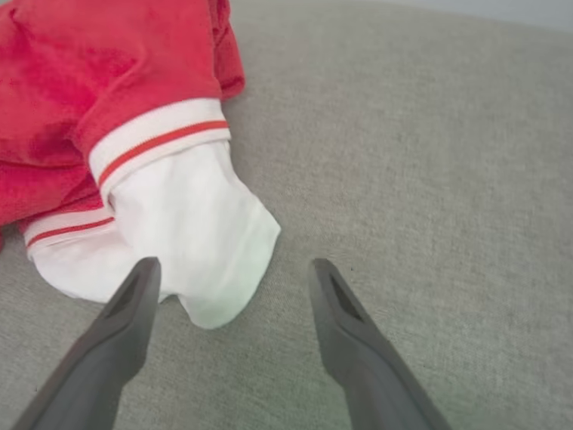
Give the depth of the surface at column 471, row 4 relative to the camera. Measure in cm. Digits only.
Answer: 45.0
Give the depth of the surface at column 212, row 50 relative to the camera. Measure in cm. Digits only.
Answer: 15.8
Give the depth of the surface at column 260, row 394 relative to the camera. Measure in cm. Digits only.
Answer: 15.3
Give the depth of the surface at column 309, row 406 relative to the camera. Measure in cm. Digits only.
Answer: 15.2
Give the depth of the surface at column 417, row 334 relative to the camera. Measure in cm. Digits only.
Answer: 16.6
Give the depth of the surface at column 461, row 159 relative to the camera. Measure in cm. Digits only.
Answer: 21.4
